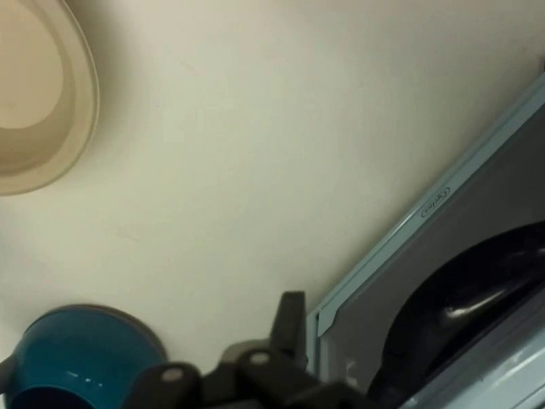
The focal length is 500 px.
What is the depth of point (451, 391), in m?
0.203
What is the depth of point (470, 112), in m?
0.348
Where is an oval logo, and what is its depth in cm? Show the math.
Pixel: (441, 196)
Endpoints: (421, 217), (450, 188)
Apparent size = sqrt((450 - 421)^2 + (217 - 188)^2) = 41 px
Real size: about 2.6 cm
Depth = focal length * real size / apparent size = 500 * 2.6 / 41 = 31.7 cm
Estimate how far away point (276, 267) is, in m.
0.405
